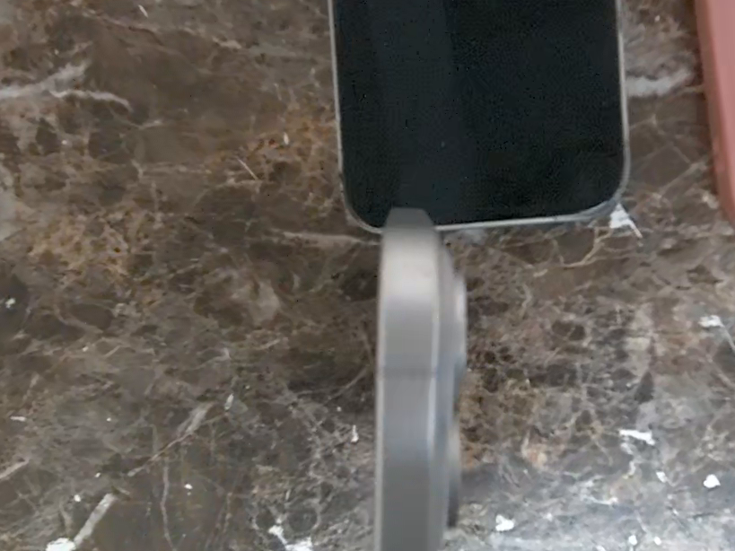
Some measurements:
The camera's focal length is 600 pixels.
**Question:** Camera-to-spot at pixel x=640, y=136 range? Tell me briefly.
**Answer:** Its depth is about 0.145 m.

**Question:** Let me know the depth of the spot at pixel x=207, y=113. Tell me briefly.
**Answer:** That's 0.170 m.

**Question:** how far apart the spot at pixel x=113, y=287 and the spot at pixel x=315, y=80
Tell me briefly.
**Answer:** roughly 0.080 m

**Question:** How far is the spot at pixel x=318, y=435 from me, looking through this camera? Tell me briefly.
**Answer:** Looks like 0.165 m.

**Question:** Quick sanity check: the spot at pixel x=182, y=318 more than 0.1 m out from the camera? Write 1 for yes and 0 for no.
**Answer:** 1

